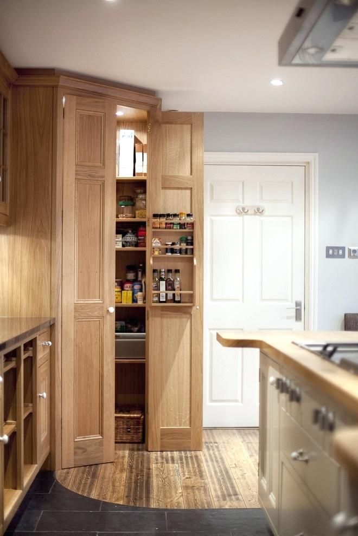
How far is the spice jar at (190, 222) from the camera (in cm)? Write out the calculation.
Edge pixels: (189, 212), (189, 229)
Actual size ≈ 11.9 cm
Size in the image = 229 - 212 = 17 px
Focal length ≈ 530 px
Depth = focal length × actual size / size in the image = 530 × 11.9 / 17 = 371.0 cm
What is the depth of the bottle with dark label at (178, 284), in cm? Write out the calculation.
Edge pixels: (177, 269), (177, 303)
Actual size ≈ 23.9 cm
Size in the image = 303 - 269 = 34 px
Depth = focal length × actual size / size in the image = 530 × 23.9 / 34 = 372.6 cm
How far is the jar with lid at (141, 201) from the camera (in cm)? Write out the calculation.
Edge pixels: (140, 188), (140, 218)
Actual size ≈ 23.5 cm
Size in the image = 218 - 188 = 30 px
Depth = focal length × actual size / size in the image = 530 × 23.5 / 30 = 415.2 cm
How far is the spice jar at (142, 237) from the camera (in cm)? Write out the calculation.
Edge pixels: (141, 225), (141, 247)
Actual size ≈ 16.8 cm
Size in the image = 247 - 225 = 22 px
Depth = focal length × actual size / size in the image = 530 × 16.8 / 22 = 404.7 cm
